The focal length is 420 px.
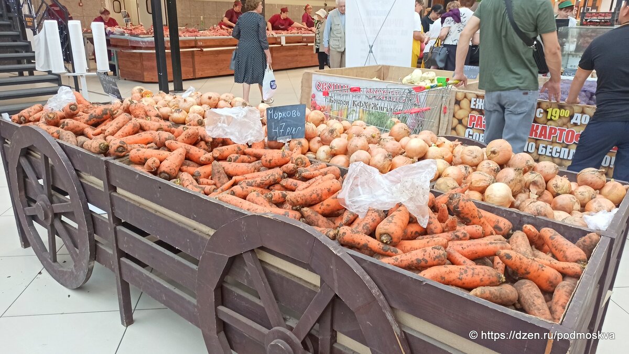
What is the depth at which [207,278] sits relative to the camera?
1613 mm

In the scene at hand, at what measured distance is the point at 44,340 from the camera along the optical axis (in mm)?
2193

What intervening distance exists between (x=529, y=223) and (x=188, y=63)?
1045cm

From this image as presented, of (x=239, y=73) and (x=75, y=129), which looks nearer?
(x=75, y=129)

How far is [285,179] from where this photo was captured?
194 centimetres

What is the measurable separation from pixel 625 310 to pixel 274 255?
231 centimetres

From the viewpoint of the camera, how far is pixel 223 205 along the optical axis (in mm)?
1546

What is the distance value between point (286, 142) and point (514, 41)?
217 cm

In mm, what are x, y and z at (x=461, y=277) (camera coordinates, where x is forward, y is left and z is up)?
(1188, -418, -285)

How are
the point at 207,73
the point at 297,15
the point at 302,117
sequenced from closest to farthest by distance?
the point at 302,117 < the point at 207,73 < the point at 297,15

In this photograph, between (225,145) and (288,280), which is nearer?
(288,280)

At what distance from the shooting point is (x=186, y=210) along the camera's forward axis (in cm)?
171

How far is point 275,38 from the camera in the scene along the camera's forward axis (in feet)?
40.7

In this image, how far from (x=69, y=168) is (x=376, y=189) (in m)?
1.69

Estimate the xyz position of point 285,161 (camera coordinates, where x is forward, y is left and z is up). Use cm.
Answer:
(207, 14, 8)

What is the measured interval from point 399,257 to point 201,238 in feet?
2.69

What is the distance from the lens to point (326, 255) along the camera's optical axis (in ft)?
4.00

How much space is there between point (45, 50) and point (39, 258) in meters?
5.74

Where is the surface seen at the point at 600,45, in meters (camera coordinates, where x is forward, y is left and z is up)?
(3.15, -2.16, 0.99)

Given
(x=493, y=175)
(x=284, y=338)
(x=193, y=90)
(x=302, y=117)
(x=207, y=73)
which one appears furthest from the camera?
(x=207, y=73)

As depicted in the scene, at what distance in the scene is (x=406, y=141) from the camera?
2.32 meters

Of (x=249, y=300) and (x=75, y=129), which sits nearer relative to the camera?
(x=249, y=300)

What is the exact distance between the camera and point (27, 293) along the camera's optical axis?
2.58m
